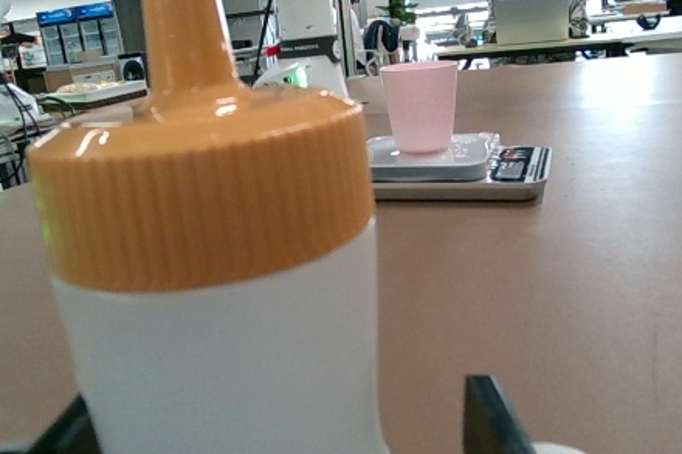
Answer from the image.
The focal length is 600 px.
(1) How wide is the pink cup near (419, 89), for grasping purposes? (in metres)
Solution: 0.064 m
(2) Say the depth of the pink cup near (419, 89). (in metres)
Solution: 0.564 m
(3) Between the orange cap near (230, 183) and the bottle near (208, 230), how far is it? (in metres)
Solution: 0.008 m
